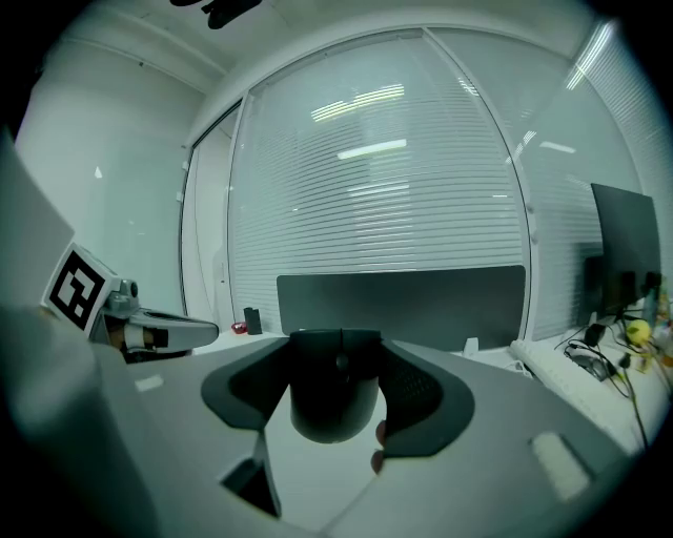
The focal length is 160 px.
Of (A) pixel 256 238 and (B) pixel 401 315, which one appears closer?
(B) pixel 401 315

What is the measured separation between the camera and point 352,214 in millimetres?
488

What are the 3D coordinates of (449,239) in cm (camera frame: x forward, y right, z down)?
(38.5, 31.2, -6.8)

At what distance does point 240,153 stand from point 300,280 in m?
0.823

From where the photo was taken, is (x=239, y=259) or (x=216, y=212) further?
(x=216, y=212)

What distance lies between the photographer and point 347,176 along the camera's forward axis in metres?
0.489

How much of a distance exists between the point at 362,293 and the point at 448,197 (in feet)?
1.233

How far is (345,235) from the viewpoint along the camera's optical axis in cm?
50.0

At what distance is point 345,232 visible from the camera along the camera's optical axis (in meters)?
0.500

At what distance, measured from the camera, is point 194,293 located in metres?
1.372

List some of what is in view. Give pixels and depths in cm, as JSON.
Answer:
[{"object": "computer mouse", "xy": [333, 397], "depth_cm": 8.5}]

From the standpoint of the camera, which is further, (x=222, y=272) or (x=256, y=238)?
(x=222, y=272)

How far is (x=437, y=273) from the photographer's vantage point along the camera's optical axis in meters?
0.371

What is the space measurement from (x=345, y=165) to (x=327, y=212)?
0.176 metres

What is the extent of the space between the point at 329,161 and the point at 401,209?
309 mm

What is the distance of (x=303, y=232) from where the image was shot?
1.833ft

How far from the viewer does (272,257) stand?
0.618 m

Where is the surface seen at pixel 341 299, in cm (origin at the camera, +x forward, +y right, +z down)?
(47.5, 1.3, 11.1)
